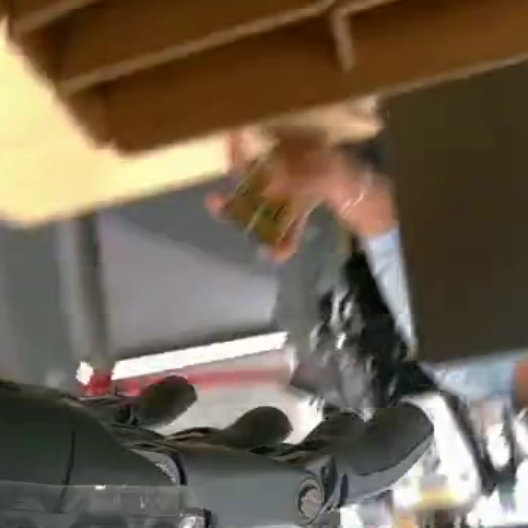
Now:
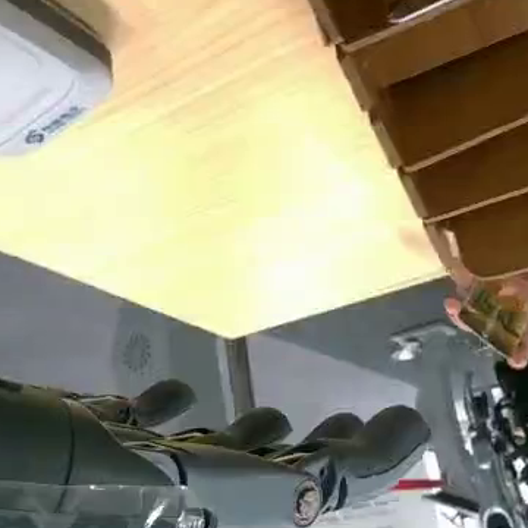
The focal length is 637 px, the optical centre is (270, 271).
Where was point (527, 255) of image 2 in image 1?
[161, 133]
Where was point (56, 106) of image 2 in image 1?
out of view
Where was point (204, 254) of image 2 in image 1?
out of view
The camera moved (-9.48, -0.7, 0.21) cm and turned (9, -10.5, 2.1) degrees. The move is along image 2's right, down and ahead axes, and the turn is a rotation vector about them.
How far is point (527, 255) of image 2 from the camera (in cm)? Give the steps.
In image 1: (161, 133)
Lens distortion: small
Corrected for the turn = (161, 133) rotated by (-9, 10.5, -2.1) degrees = (277, 238)
Disparity in x = 277 − 527 = -250 px
Pixels from centre = 277 − 270 = 7 px
Depth = (focal length × move right − pixels from centre × move ahead) / disparity = (637 × (-9.48) − 7 × 0.21) / (-250) = (-6038.76 − 1.47) / (-250) = -6040.23 / (-250) = 24.2 cm
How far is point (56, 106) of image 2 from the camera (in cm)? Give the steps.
In image 1: out of view, so can't triangulate
Depth ≈ 28.9 cm
